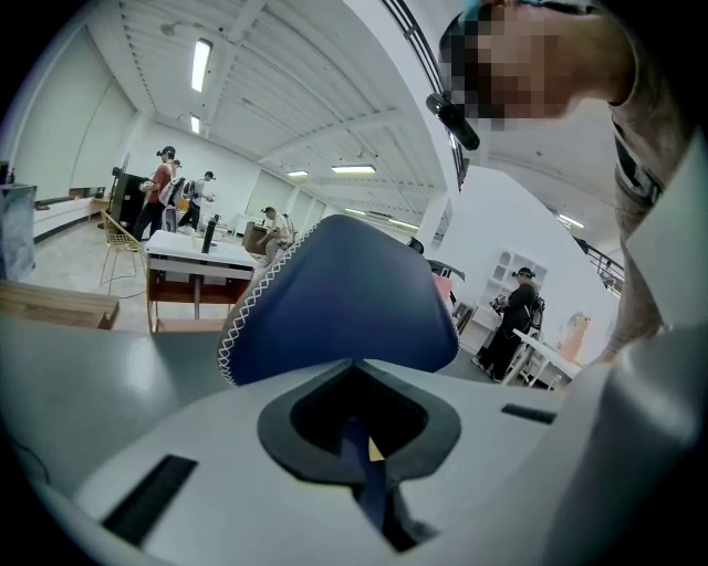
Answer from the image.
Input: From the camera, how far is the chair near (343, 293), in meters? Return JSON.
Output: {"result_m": 0.217}
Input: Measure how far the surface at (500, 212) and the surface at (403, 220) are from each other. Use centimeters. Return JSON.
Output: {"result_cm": 289.2}
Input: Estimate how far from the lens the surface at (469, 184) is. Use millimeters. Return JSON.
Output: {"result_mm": 3051}
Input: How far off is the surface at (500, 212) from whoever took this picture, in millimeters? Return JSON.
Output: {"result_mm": 2613}
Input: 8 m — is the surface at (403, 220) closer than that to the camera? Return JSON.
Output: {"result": true}
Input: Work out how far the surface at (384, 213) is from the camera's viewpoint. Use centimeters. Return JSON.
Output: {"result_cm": 537.6}
